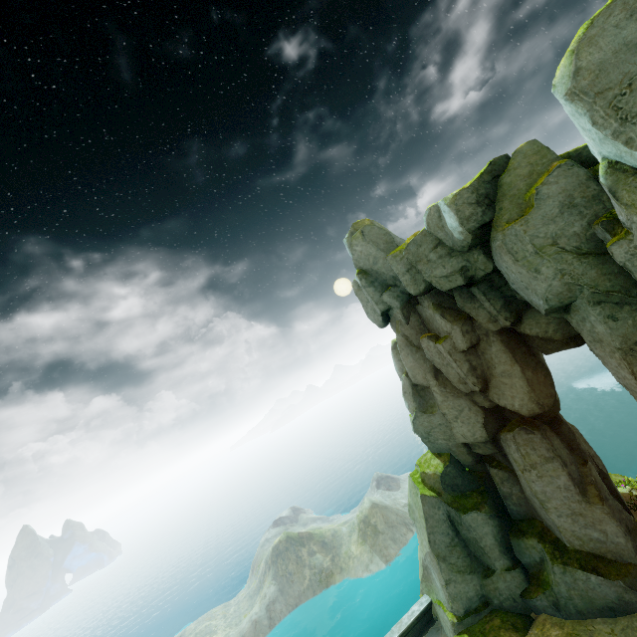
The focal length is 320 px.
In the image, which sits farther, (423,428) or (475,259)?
(423,428)

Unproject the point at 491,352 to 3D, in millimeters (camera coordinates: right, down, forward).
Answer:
(7599, 1511, 14016)

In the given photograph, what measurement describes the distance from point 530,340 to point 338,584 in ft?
151

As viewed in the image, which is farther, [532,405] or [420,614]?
[420,614]

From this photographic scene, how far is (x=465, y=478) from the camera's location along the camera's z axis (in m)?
17.0

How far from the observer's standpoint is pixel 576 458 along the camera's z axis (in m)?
14.1

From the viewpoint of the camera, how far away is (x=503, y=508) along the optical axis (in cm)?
1630

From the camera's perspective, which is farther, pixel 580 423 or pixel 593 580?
pixel 580 423

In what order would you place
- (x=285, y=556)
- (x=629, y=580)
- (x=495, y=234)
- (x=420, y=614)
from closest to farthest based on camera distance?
1. (x=495, y=234)
2. (x=629, y=580)
3. (x=420, y=614)
4. (x=285, y=556)

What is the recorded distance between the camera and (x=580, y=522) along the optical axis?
13094 millimetres

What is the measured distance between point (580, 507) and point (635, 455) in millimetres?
44788

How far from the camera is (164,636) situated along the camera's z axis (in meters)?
73.6

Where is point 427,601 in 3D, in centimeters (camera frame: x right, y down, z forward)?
(571, 1484, 1669)

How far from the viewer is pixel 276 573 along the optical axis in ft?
152

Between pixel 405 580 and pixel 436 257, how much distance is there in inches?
1699

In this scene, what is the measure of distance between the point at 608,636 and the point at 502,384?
9118mm

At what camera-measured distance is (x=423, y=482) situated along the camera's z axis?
17.4 m

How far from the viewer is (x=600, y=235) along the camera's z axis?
8.37 m

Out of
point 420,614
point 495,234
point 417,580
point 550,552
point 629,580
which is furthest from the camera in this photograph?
point 417,580

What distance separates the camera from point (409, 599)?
121ft

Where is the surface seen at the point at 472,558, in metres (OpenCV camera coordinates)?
(7.47, 11.68, 15.48)

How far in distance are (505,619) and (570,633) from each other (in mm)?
2454

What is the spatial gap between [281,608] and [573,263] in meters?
54.3
